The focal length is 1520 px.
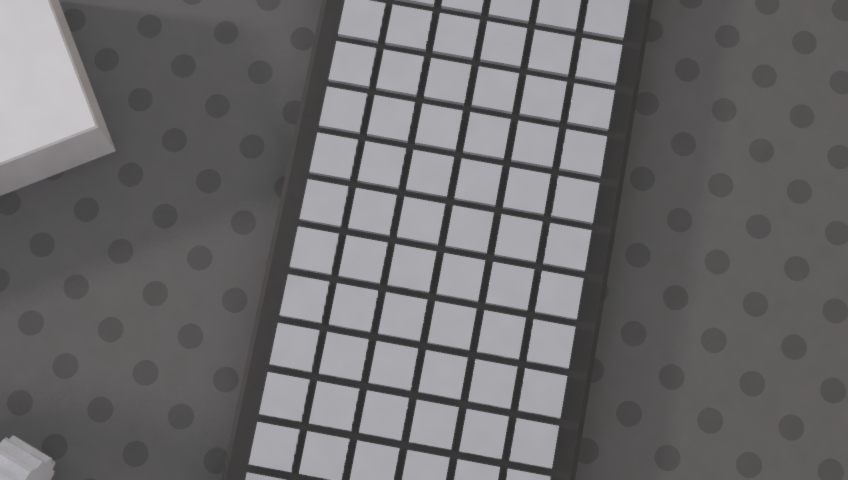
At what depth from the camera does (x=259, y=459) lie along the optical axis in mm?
564

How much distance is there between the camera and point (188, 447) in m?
0.582

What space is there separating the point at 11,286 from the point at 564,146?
22.3 centimetres

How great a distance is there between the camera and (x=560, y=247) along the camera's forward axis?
1.906 ft

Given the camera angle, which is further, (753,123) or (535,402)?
(753,123)

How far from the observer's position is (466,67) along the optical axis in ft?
1.956

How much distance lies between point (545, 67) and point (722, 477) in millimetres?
172

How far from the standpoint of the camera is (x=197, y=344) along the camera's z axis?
0.590 meters

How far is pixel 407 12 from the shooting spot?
60.1 cm

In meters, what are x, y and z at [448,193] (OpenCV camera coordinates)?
(0.009, -0.018, 0.589)

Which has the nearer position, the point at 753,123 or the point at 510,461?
the point at 510,461

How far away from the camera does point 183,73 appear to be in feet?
2.012

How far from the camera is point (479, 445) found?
1.855ft

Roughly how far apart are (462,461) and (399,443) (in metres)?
0.025

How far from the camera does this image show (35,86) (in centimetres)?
57.5

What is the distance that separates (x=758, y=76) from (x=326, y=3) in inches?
6.94

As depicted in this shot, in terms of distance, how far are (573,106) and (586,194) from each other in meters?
0.036

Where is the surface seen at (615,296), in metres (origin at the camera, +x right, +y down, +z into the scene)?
(0.075, 0.022, 0.594)

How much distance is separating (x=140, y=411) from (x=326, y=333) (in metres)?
0.079

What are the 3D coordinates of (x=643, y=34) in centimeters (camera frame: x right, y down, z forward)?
(8.7, -8.1, 60.2)
